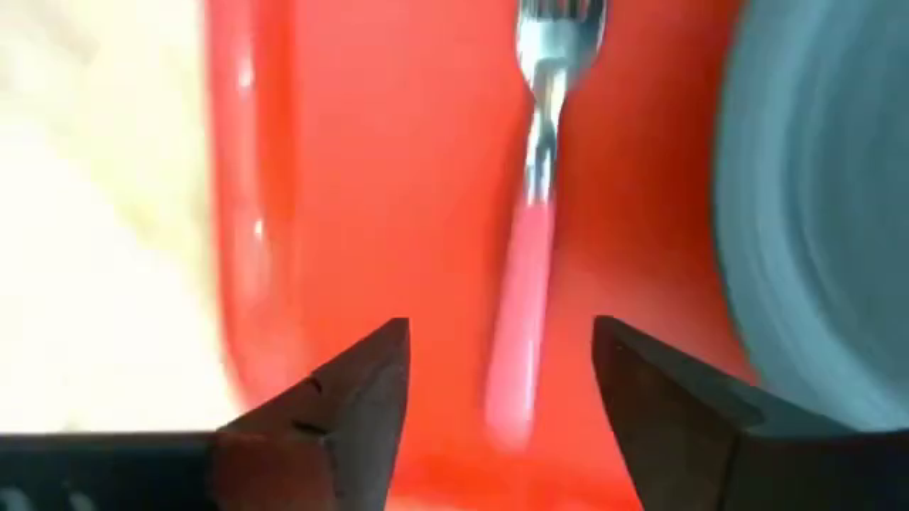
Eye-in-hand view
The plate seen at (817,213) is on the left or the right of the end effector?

right

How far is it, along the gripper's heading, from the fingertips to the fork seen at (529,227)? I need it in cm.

5.8

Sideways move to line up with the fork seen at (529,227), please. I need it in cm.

right: 1.3

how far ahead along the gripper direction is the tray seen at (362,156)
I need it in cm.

7.6

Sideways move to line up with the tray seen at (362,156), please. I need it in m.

left: 0.047

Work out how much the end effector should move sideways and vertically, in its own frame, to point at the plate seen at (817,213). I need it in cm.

right: 9.1; up: 2.2

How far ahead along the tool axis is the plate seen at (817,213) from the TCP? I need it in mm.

32

